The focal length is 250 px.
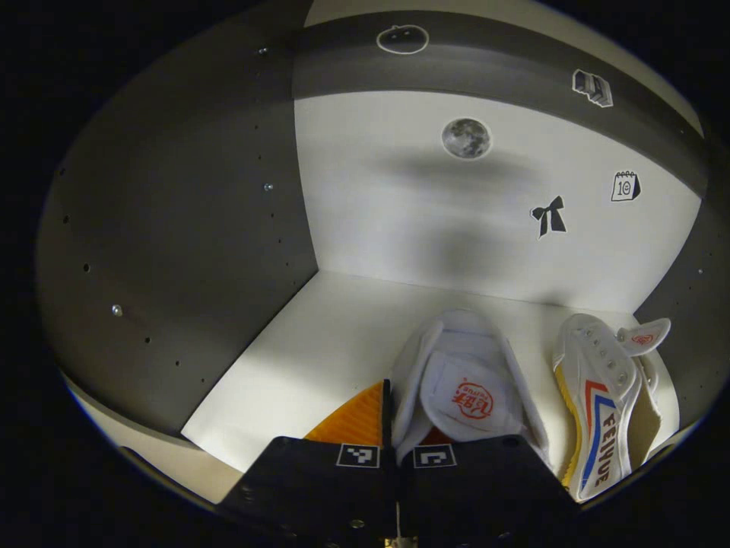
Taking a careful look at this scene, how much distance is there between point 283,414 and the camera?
5.64 inches

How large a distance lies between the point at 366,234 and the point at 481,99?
21.6cm

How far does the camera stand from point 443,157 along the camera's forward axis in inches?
8.03

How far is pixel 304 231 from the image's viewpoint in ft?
0.97

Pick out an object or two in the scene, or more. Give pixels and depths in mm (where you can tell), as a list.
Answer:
- white shelf (300,358): 195 mm
- white shoe (464,396)

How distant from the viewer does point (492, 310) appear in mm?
254

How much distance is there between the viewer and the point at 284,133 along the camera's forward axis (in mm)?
196

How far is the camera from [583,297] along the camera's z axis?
239 mm

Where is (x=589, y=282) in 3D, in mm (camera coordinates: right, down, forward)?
(296, 12, 221)

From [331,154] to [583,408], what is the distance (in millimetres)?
345

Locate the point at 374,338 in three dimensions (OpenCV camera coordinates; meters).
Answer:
(0.008, 0.068, 0.219)

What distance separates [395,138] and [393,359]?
9.26 inches

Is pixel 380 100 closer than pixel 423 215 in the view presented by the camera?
Yes

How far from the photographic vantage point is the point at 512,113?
0.477ft

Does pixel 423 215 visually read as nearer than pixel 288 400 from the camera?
No

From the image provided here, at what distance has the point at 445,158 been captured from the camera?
0.669 feet

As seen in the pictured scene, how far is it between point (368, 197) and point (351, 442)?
251 millimetres

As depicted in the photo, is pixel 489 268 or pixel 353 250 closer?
pixel 489 268
